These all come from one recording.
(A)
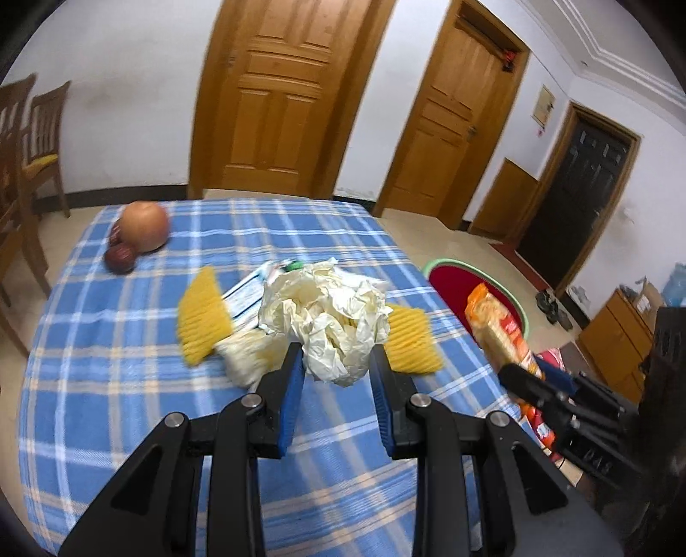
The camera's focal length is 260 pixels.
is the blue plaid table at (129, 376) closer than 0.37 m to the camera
yes
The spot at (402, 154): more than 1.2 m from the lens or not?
yes
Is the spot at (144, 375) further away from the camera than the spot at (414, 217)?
no
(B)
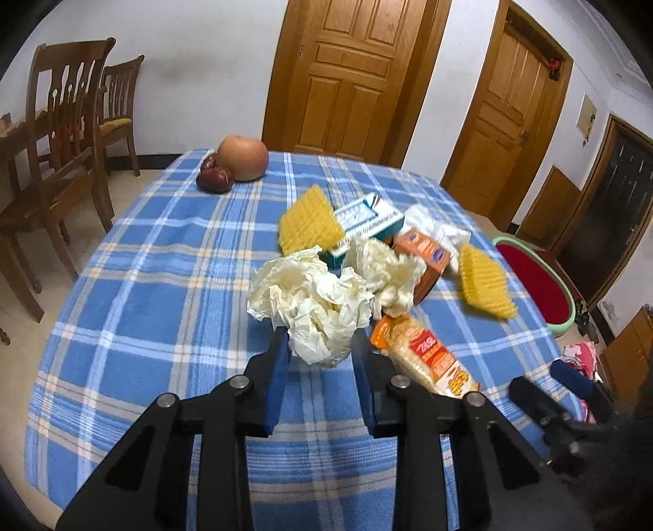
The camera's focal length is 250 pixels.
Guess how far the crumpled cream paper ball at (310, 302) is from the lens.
0.11 m
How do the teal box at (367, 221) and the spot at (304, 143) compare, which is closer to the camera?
the teal box at (367, 221)
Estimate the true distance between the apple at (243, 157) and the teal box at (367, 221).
0.19 m
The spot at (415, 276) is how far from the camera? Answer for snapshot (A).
0.41 m
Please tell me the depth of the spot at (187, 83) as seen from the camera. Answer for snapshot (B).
1.11 m
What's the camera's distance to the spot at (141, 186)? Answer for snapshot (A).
1.24 m
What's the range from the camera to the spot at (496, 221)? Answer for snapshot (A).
2.47 m
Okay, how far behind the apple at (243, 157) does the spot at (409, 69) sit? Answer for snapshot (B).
0.98 m
